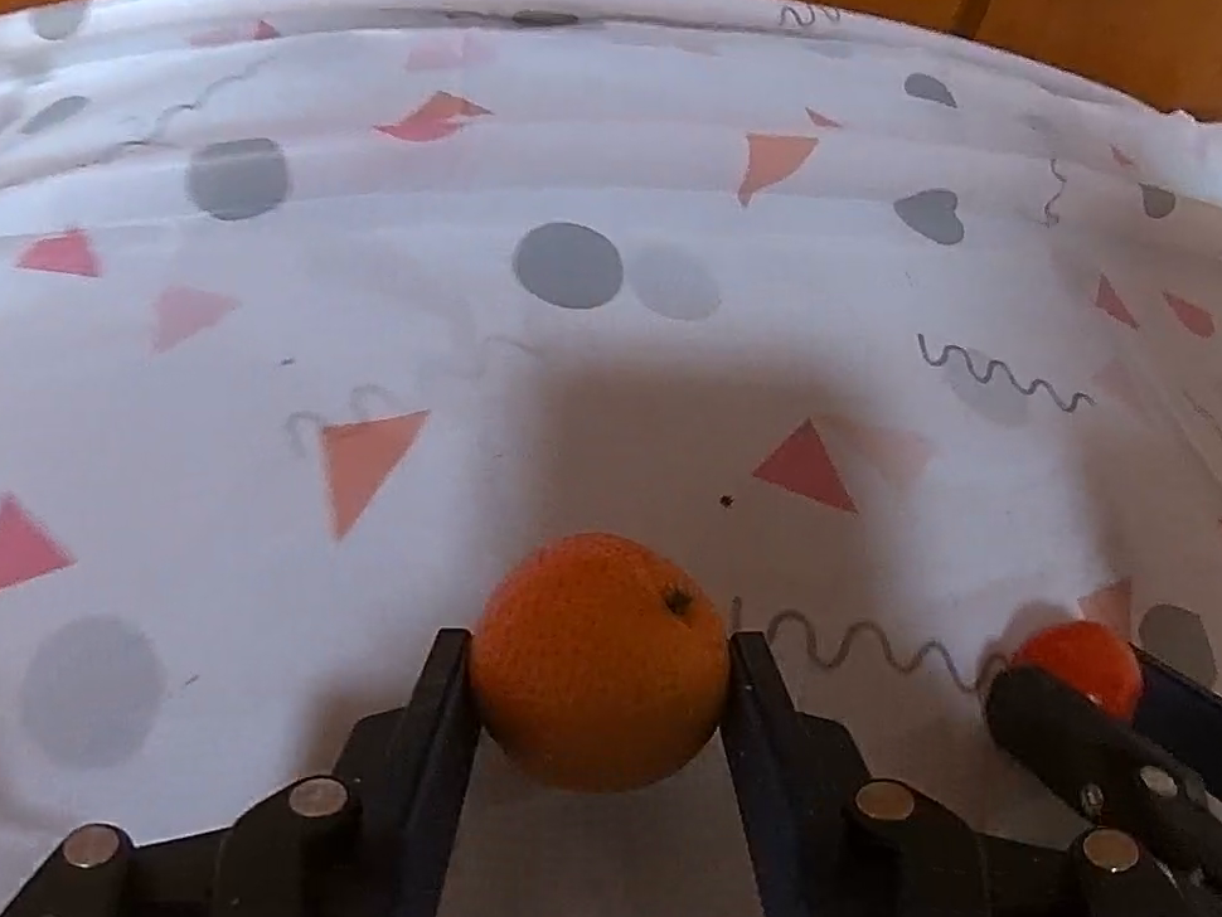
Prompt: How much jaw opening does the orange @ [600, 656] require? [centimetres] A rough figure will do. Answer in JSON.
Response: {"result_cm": 4}

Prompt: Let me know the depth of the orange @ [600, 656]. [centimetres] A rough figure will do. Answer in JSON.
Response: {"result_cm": 10}

